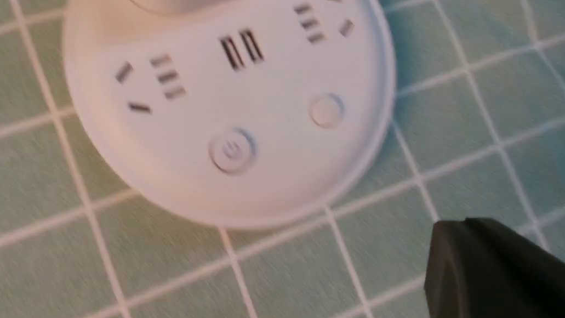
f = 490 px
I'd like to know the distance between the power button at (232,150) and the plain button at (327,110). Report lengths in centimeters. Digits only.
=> 3.9
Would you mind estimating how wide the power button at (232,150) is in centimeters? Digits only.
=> 1.5
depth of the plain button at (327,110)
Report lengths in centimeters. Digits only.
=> 18.7
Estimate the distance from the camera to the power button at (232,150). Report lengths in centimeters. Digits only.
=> 17.6
